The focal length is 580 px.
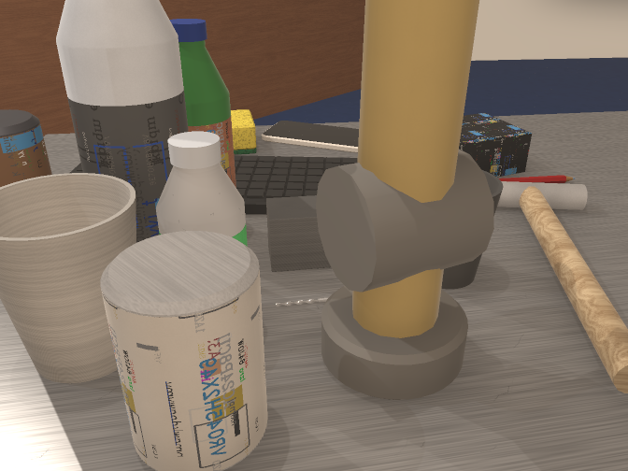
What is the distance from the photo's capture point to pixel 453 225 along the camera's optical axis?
0.313 meters

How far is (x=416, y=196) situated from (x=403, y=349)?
95 millimetres

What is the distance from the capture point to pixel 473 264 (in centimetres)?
44.9

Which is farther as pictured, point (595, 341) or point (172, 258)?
point (595, 341)

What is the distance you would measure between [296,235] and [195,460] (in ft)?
0.697

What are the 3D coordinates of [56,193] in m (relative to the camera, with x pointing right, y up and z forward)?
(-0.166, 0.027, 0.385)

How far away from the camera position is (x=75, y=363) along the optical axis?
35.9cm

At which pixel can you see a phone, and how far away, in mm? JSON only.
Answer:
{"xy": [313, 135], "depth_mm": 764}

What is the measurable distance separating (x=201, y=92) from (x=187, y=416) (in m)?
0.268

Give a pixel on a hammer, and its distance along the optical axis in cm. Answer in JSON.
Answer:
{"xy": [580, 279], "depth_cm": 42.4}

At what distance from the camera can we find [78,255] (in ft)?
1.050

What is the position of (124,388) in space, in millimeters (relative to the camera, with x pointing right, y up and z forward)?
(-93, -75, 290)

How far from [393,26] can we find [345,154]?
46.1 cm

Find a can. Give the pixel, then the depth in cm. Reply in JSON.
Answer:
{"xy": [189, 349], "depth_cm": 26.1}

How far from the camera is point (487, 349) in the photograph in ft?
1.287

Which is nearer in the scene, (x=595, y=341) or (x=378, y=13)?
(x=378, y=13)

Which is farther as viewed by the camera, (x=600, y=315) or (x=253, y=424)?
(x=600, y=315)

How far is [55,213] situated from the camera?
15.28 inches

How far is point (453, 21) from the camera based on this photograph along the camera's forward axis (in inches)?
10.32

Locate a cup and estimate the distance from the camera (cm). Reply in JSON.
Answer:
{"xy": [56, 265], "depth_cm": 31.7}

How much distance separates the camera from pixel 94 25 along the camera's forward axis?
1.171ft
